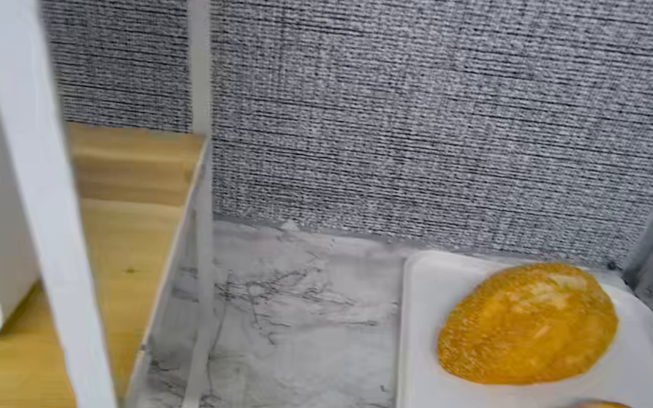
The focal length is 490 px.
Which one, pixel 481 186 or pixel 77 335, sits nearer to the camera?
pixel 77 335

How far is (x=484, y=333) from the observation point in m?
0.380

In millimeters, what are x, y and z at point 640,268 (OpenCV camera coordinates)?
(317, 66, 528)

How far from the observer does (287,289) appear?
1.506ft

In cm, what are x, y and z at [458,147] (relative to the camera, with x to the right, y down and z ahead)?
(12.3, -4.6, 49.6)

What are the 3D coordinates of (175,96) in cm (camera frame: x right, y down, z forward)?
(-15.2, -9.6, 49.4)

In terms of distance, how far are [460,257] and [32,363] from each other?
433mm

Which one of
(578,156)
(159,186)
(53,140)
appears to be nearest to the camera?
(53,140)

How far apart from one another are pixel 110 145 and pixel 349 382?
23.5cm

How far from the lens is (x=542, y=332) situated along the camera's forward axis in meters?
0.369

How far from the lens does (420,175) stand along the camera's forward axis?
1.680 feet

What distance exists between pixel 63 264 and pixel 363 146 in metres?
0.413

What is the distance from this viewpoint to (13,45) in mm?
82

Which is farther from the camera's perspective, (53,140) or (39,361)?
(39,361)

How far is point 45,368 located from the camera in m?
0.161

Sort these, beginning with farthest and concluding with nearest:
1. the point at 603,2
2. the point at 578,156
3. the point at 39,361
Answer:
1. the point at 578,156
2. the point at 603,2
3. the point at 39,361

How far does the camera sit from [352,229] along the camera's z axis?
1.789 feet

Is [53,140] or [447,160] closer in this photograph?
[53,140]

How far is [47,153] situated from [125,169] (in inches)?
7.44

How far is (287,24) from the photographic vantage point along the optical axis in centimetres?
46.3

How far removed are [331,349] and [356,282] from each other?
0.304 ft

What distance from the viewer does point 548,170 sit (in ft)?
1.640

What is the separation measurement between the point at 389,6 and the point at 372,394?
0.300 m
